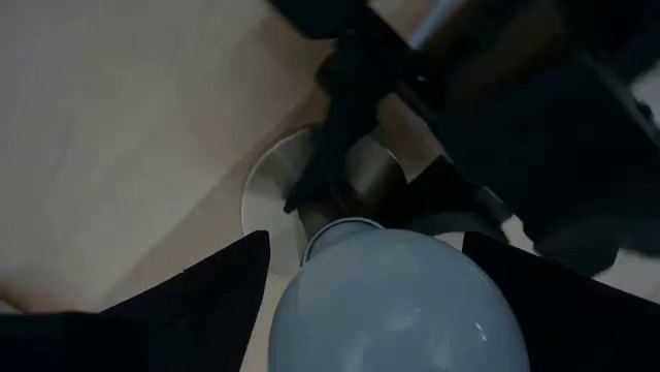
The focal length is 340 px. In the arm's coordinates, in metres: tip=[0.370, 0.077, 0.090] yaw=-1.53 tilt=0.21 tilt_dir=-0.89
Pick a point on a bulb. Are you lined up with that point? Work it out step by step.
Bulb: at (397, 301)
Where the gripper would land: (363, 244)
Error right in the image ≈ -0.005 m (measured parallel to the ground, though from here the point appears right of the landing spot)
Error up in the image ≈ 0.006 m (measured parallel to the ground, though from here the point appears below the landing spot)
Image right, in the arm's axes = (cos(yaw), sin(yaw)) = (cos(-1.53), sin(-1.53)) = (0.041, -0.999)
Image up, in the arm's axes = (-sin(yaw), cos(yaw)) = (0.999, 0.041)
Move = error right × image right + error up × image up = -0.005 × (0.041, -0.999) + 0.006 × (0.999, 0.041) = (0.006, 0.005) m
Goal = tip + move = (0.370, 0.077) + (0.006, 0.005) = (0.376, 0.082) m
Distance to move = √(0.006² + 0.005²) = 0.008 m
Lined up (within 0.02 m)? 0.008 < 0.02, so yes
